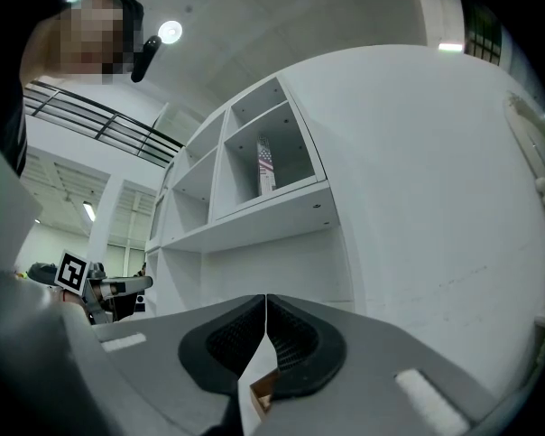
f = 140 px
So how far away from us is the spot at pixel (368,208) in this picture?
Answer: 0.385 metres
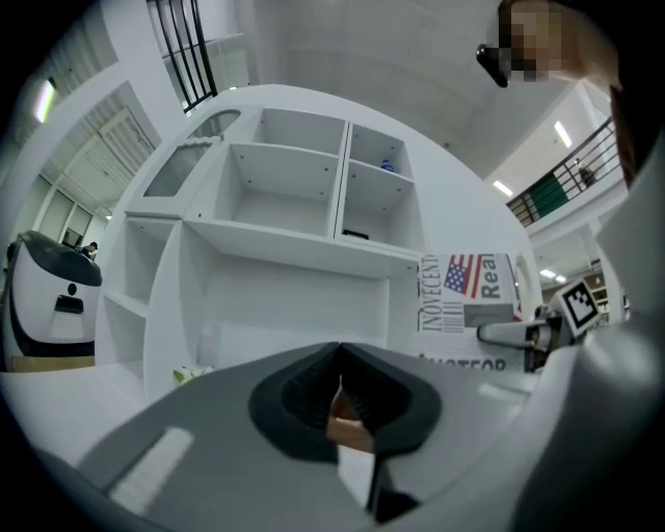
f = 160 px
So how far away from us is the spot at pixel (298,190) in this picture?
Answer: 0.640 metres
